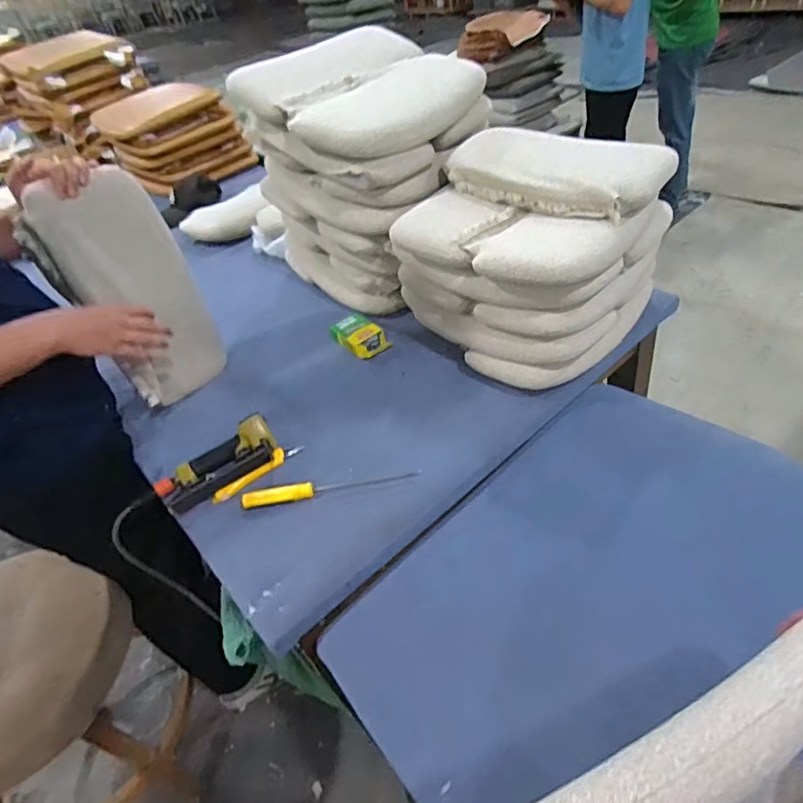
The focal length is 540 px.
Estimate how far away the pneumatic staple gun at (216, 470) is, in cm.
96.3
